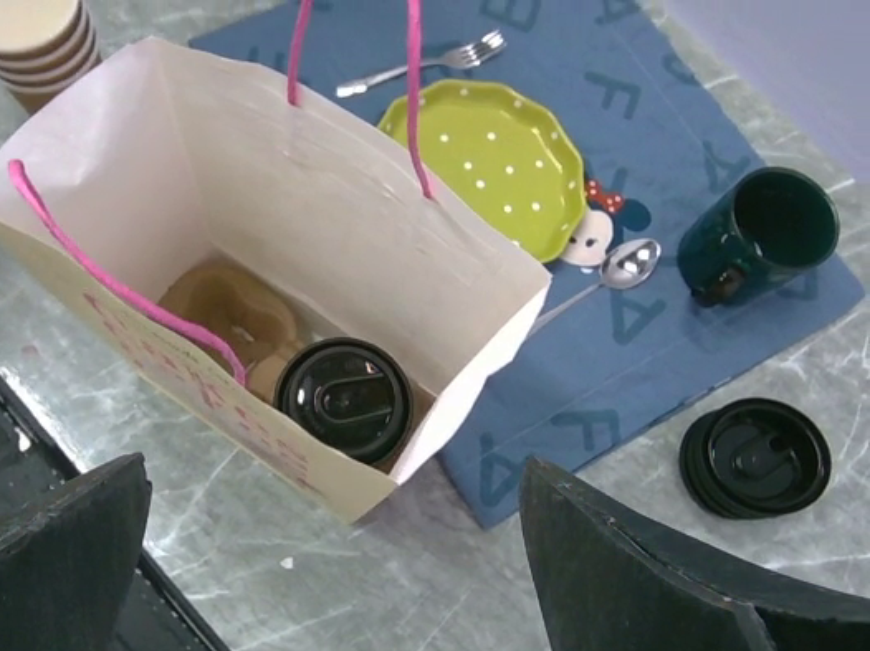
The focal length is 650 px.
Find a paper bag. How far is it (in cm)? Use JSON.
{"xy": [172, 161], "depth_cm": 35.7}
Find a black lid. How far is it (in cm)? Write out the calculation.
Position in the image: (755, 458)
Endpoints: (755, 399), (755, 517)
Apparent span = 517 - 399 = 118 px
Actual span ≈ 9.1 cm
Distance = focal length * actual span / apparent span = 650 * 9.1 / 118 = 50.1 cm
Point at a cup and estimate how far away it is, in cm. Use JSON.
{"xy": [773, 230], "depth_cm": 54.4}
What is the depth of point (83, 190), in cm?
30.4
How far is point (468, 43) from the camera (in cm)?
61.3
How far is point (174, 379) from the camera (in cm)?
37.0
